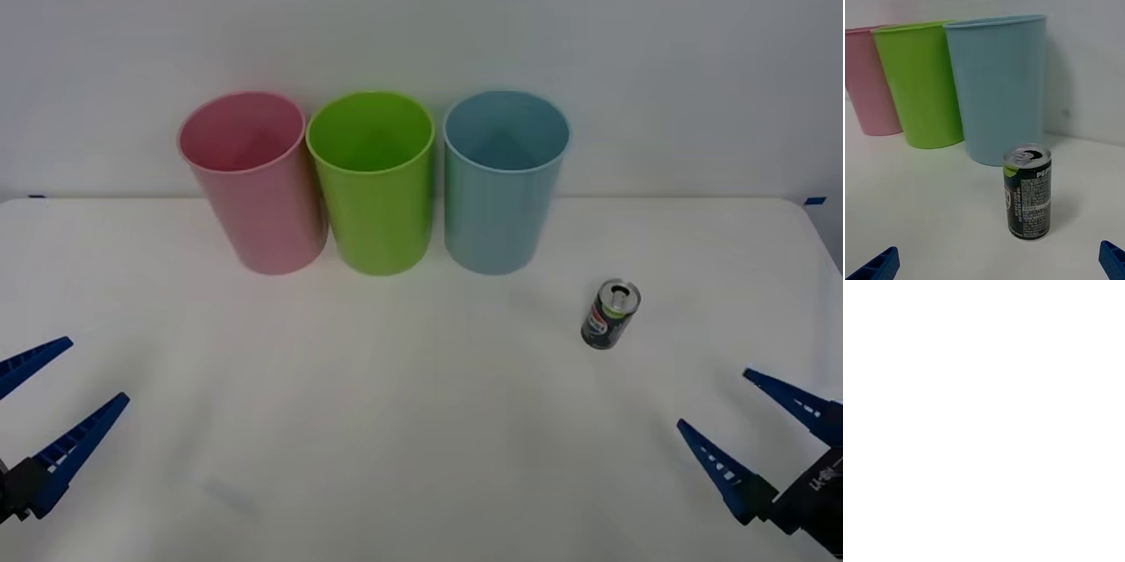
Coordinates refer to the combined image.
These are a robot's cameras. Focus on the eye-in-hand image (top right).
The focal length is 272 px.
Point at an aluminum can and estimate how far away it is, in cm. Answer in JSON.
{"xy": [1027, 192], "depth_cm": 28.1}
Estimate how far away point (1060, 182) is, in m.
0.418
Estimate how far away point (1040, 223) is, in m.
0.308
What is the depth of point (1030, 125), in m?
0.452
